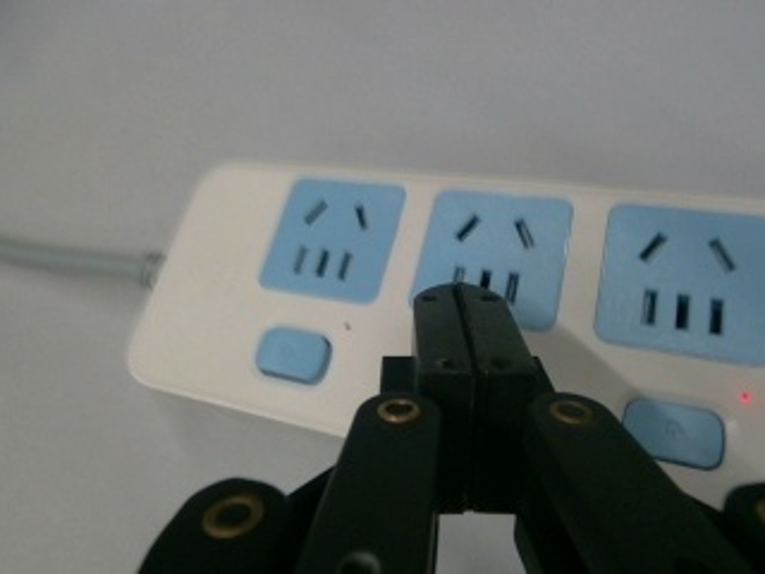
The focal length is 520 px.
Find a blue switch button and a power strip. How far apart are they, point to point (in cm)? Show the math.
Blue switch button: at (677, 431), depth: about 10.0 cm
Power strip: at (684, 297), depth: about 10.9 cm
Difference across the image: about 2.6 cm
Depth difference = 10.9 - 10.0 = 0.9 cm
Total distance = sqrt(difference across the image^2 + depth difference^2) = sqrt(2.6^2 + 0.9^2) = 2.8 cm
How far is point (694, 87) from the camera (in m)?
0.160
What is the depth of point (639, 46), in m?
0.170
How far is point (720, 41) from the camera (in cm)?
16.3
